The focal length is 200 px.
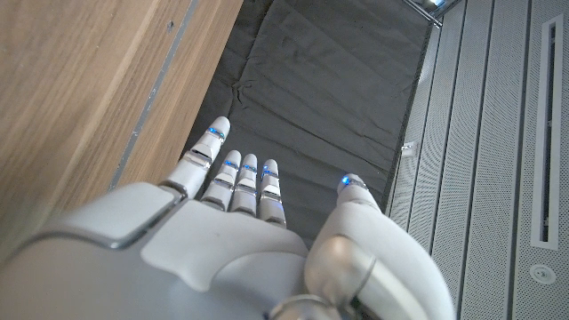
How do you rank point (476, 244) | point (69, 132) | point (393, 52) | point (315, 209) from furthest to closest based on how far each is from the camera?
1. point (476, 244)
2. point (393, 52)
3. point (315, 209)
4. point (69, 132)

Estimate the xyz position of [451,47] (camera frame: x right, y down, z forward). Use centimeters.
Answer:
(152.4, -96.8, 175.9)

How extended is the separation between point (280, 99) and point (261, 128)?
5.33 inches

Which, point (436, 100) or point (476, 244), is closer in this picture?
point (476, 244)

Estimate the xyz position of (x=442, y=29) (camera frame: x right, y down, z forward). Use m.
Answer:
(1.587, -1.224, 1.932)

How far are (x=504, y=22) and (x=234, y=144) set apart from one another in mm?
2090

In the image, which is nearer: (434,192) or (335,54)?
(335,54)

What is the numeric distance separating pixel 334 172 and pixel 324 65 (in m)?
0.42

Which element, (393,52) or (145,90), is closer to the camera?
(145,90)

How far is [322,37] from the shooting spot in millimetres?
826

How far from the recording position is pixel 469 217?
1.21m

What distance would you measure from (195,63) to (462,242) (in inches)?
64.34

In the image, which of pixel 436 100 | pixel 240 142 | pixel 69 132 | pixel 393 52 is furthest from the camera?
pixel 436 100

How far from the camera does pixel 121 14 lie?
7.24 inches

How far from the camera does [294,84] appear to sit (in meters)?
0.78

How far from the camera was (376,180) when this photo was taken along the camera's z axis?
0.88 meters

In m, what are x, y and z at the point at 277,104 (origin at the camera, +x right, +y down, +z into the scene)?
(-0.010, -0.210, 0.741)

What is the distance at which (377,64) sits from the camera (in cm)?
91.1

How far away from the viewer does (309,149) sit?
0.78 meters

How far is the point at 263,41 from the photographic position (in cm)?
73.3

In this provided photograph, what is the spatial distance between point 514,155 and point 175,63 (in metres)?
1.68

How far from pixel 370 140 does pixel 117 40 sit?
891mm

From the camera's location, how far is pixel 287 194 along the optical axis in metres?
0.74
